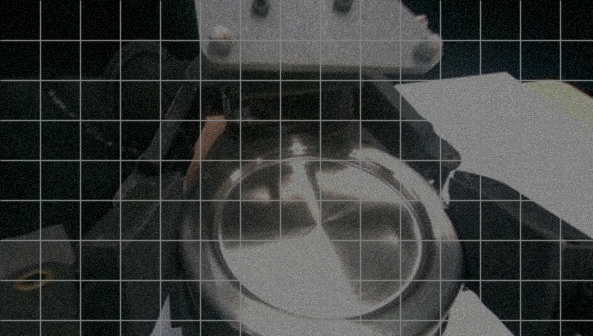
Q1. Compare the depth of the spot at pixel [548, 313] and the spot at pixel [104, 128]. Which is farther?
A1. The spot at pixel [104, 128]

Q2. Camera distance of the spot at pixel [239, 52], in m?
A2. 0.09m

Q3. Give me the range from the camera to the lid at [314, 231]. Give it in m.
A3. 0.09m

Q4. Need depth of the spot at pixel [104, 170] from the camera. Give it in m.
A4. 0.26m

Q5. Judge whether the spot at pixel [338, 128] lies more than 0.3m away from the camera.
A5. No

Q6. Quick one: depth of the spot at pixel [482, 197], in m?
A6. 0.08m

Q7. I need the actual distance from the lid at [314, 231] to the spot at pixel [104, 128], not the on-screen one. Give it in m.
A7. 0.20m

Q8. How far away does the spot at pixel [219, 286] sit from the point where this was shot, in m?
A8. 0.07m

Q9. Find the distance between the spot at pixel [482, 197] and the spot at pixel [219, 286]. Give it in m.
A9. 0.06m

